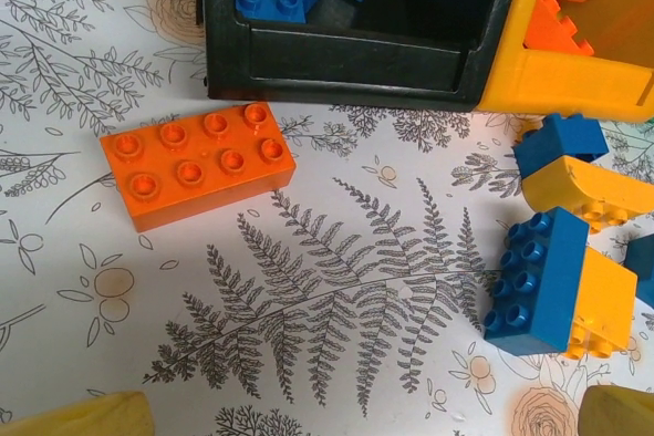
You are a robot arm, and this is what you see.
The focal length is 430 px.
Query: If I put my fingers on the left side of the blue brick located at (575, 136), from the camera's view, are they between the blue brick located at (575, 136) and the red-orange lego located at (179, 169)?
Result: yes
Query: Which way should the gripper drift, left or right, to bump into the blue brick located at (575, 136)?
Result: right
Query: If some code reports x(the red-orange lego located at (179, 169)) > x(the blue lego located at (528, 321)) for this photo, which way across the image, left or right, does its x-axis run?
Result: left
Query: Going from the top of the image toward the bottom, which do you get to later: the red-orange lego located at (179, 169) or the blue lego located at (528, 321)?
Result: the blue lego
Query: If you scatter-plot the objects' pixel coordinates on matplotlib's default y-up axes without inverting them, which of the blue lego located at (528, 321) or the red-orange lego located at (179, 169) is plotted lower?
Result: the red-orange lego
